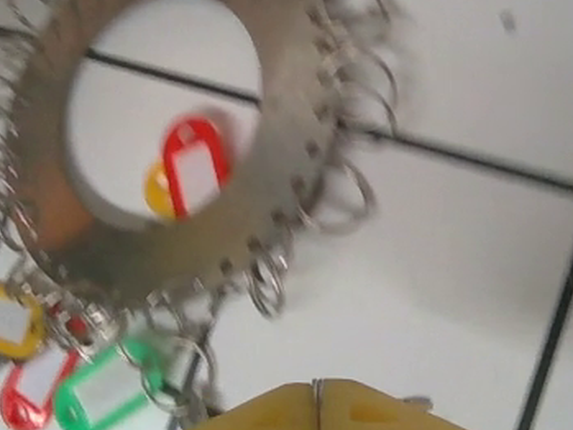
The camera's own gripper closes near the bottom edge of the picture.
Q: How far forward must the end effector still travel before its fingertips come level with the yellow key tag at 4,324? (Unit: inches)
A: 4.8in
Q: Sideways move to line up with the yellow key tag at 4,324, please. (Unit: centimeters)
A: left: 11.4cm
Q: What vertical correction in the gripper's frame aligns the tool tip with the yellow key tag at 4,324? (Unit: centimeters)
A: down: 8.2cm
